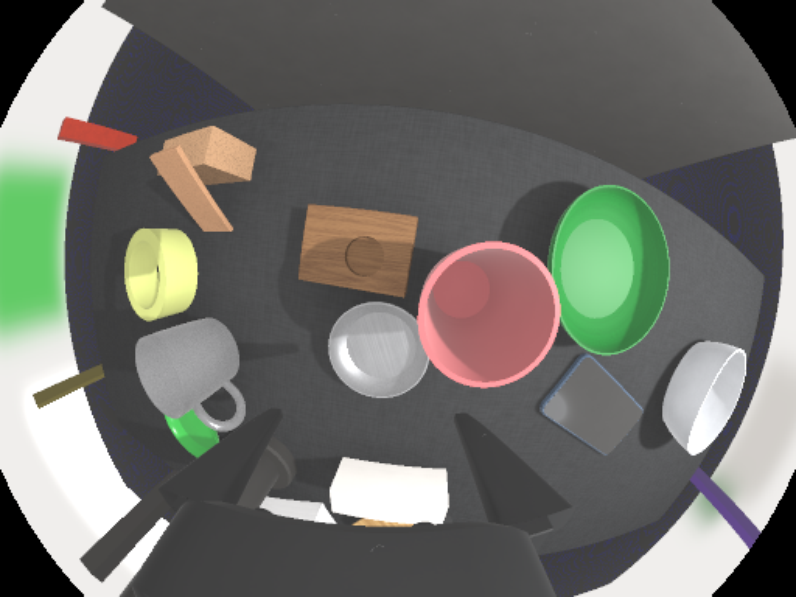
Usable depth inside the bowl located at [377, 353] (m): 0.016 m
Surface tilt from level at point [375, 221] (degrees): 0 degrees
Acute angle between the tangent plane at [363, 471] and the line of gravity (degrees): 0 degrees
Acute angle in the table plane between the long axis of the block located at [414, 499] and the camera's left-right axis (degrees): 4 degrees
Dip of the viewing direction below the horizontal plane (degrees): 79 degrees
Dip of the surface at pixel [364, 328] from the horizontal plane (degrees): 0 degrees
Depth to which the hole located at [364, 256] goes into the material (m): 0.007 m
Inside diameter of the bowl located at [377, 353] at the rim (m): 0.081 m
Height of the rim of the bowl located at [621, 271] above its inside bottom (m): 0.031 m
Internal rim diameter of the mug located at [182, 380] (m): 0.079 m
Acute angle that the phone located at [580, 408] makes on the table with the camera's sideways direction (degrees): 35 degrees
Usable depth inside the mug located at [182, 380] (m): 0.088 m
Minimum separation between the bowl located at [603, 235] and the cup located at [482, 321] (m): 0.033 m
